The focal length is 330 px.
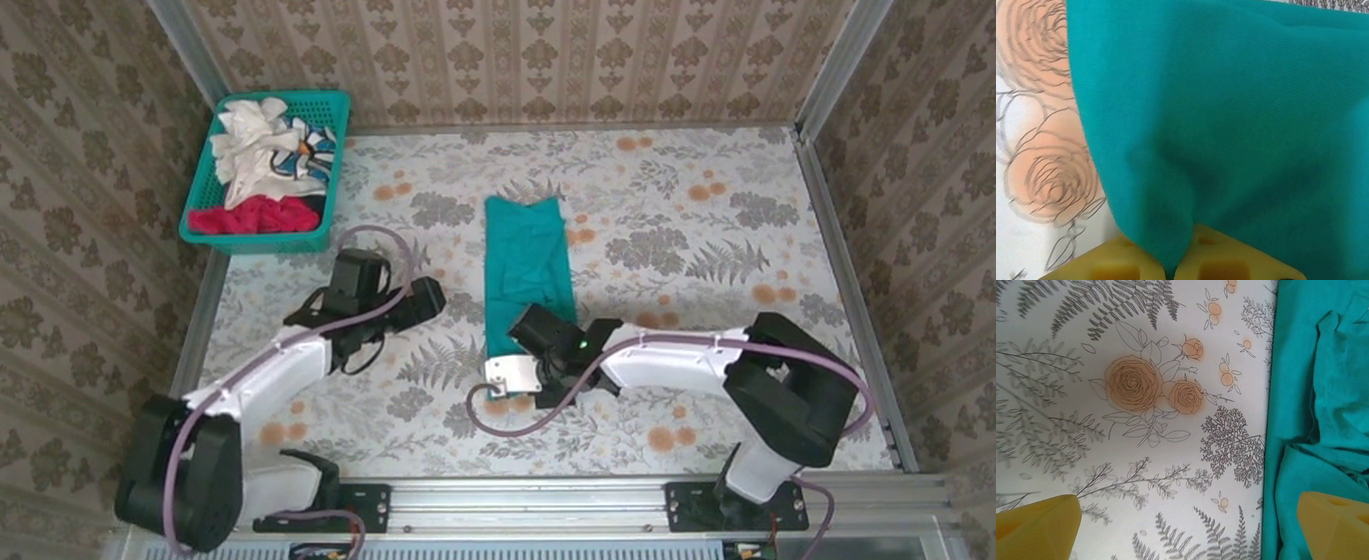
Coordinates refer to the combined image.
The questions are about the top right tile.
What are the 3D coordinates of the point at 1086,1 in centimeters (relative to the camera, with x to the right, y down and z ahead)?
(-2.4, -3.5, 8.1)

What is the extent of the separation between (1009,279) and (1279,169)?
0.09m

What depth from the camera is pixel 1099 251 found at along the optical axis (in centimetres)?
7.6

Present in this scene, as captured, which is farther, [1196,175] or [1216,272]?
[1196,175]

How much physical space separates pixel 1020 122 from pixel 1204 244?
2.30 inches

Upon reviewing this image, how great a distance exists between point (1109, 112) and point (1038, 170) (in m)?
0.03

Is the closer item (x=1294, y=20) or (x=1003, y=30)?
(x=1003, y=30)

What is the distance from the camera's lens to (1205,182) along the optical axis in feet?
0.33

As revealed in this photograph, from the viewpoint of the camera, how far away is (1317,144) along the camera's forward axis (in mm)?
111

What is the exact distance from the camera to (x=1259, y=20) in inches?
3.76

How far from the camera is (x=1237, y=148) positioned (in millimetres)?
103

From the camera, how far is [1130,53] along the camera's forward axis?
0.273 feet

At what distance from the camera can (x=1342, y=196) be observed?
0.391 ft

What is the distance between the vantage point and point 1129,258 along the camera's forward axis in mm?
73

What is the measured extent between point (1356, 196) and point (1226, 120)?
0.194ft

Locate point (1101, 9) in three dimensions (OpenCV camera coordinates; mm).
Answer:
(-21, -33, 80)

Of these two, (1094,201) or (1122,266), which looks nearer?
(1122,266)

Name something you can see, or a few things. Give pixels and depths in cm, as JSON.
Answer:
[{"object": "teal cloth", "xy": [1229, 126], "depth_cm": 10.0}]
